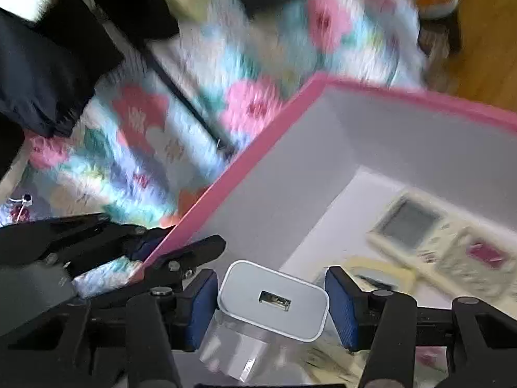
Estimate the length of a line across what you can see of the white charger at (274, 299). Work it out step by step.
True span ≈ 2.0 cm
Edges: (264, 328), (284, 273)
Span in the image = √((284 − 264)² + (328 − 273)²) = 59 px
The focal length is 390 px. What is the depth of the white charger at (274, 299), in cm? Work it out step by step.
Distance = focal length × true span ÷ span in the image = 390 × 2.0 ÷ 59 = 13.2 cm
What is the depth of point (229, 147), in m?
0.906
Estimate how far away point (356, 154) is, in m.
0.330
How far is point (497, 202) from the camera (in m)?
0.231
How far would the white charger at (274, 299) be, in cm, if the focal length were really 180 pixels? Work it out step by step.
Distance = focal length × true span ÷ span in the image = 180 × 2.0 ÷ 59 = 6.1 cm
